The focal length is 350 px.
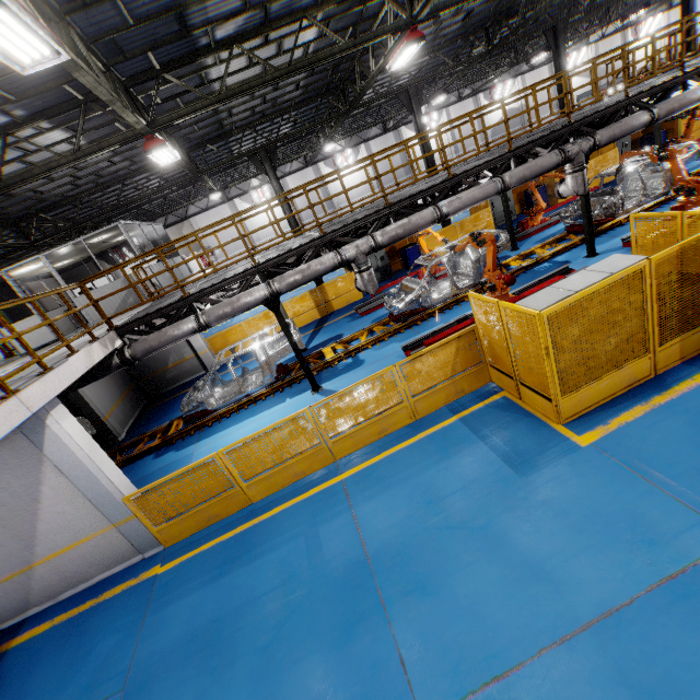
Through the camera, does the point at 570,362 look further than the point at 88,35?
No

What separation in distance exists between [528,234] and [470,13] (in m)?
9.08

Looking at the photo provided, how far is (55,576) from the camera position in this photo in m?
7.03

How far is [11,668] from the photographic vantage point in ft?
20.4

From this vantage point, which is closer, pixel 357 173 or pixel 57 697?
pixel 57 697

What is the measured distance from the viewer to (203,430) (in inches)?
459

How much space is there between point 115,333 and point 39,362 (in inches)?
113

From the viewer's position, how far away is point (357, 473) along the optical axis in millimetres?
7148

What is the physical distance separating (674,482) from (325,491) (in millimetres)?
5481

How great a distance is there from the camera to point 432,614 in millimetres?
4434

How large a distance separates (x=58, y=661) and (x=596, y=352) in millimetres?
10547

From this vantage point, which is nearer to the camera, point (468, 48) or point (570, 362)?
point (570, 362)

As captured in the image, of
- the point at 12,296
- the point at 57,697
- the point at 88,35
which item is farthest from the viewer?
the point at 12,296

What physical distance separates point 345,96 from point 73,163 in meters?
12.2

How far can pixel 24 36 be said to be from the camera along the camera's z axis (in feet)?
12.7

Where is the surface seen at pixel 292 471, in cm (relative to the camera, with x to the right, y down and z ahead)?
(-124, 264, 757)

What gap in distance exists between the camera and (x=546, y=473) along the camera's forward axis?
553 cm

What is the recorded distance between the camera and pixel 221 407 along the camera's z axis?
11.7 m

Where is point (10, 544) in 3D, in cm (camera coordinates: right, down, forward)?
(-641, 366, 661)

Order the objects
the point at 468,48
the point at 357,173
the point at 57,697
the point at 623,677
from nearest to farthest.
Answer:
1. the point at 623,677
2. the point at 57,697
3. the point at 468,48
4. the point at 357,173

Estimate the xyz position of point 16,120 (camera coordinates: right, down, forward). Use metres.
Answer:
(-7.70, -5.30, 8.09)

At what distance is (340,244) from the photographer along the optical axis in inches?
460

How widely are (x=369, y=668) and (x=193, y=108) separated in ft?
38.4
